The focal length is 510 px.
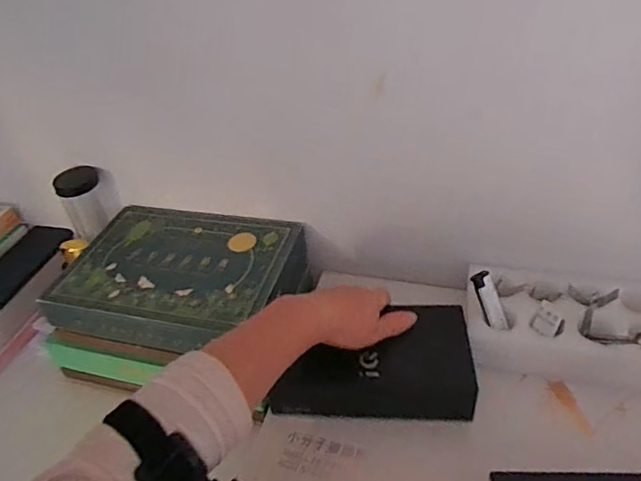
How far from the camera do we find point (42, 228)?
73.4 centimetres

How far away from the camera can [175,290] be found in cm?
51.4

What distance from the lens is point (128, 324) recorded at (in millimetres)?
492

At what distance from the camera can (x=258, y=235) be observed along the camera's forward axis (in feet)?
1.890

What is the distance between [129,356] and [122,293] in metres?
0.066

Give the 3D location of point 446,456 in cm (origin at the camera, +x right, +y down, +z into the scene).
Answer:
(10.6, 18.1, 44.5)

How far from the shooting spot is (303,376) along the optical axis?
479mm

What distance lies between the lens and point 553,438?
1.493ft

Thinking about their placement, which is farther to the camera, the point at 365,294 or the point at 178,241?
the point at 178,241

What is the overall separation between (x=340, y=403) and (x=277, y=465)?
7.6 centimetres

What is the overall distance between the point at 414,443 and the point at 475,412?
0.061m

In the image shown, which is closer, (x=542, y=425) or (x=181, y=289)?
(x=542, y=425)

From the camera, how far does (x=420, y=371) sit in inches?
18.66

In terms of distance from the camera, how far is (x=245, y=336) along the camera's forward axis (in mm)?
392

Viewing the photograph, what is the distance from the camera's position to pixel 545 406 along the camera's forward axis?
0.472 metres

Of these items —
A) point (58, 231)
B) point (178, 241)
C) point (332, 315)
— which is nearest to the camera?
point (332, 315)

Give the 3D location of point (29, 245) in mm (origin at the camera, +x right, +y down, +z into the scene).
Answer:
(-410, 6, 707)

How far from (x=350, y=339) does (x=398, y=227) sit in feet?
0.569

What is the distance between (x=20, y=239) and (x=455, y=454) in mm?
626

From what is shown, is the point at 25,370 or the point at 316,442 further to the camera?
the point at 25,370

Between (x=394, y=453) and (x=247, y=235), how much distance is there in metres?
0.270

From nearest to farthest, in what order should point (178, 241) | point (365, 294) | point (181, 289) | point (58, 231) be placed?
point (365, 294)
point (181, 289)
point (178, 241)
point (58, 231)

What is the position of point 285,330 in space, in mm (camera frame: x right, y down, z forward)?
(-28, 70, 401)
